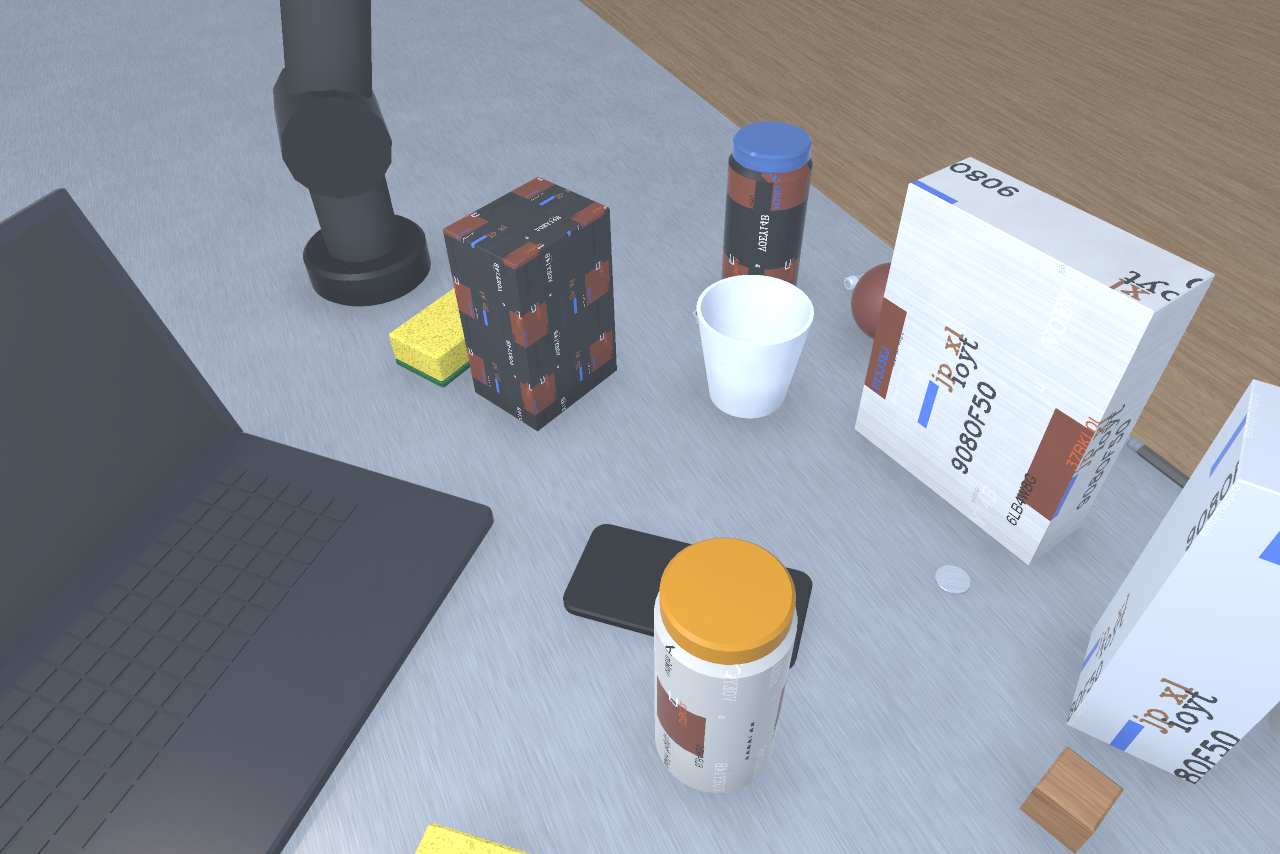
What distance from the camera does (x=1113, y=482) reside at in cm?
62.6

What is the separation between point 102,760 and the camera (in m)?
0.476

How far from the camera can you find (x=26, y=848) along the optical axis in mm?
444

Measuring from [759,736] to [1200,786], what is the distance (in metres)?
0.250

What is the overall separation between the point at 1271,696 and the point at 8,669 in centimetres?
68.1

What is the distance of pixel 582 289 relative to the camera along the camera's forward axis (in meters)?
0.633

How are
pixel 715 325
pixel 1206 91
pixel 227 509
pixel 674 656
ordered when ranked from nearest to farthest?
pixel 674 656 → pixel 227 509 → pixel 715 325 → pixel 1206 91

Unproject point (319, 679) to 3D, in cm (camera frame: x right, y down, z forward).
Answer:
(-18.8, 14.8, 51.0)

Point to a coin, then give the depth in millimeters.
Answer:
[952, 579], 566 millimeters

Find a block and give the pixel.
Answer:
(1071, 799)

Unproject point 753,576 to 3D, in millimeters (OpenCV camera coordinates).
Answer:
(52, 68, 395)

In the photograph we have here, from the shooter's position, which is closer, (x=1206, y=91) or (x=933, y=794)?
(x=933, y=794)

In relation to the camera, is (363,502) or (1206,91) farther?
(1206,91)

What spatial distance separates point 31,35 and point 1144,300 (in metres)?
1.509

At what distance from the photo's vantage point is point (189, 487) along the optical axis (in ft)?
2.034

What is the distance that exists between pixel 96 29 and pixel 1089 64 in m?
2.647

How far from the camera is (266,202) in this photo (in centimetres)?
92.4

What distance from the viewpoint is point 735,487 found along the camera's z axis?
2.060 ft

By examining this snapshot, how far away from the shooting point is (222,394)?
2.323 feet
